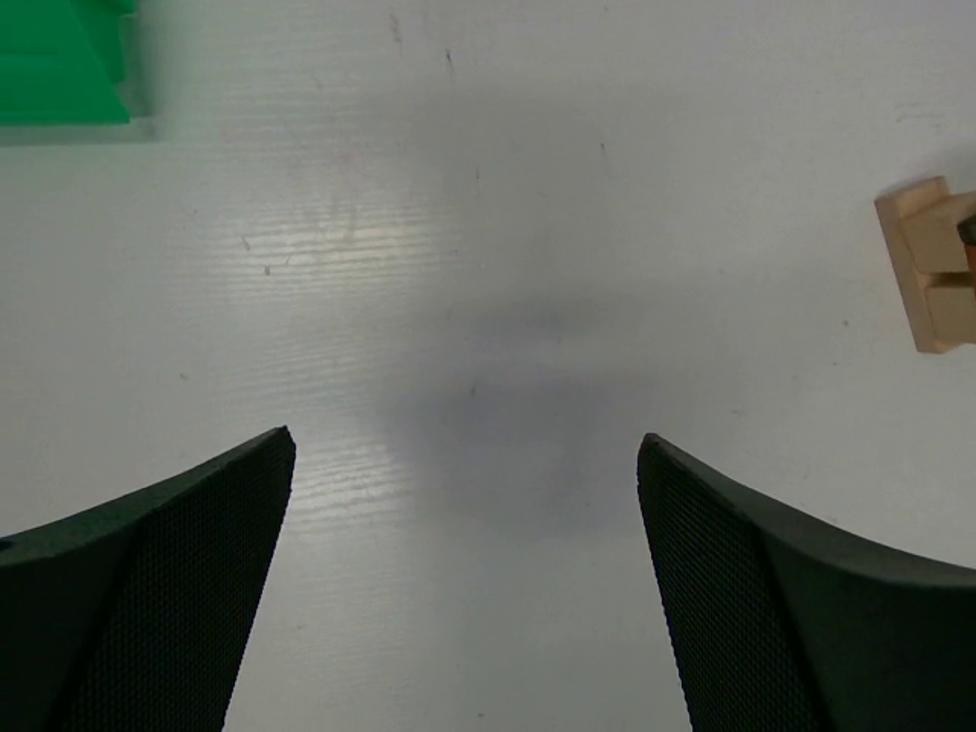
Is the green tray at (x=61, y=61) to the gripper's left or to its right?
left

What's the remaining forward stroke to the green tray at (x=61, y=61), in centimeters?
14.9

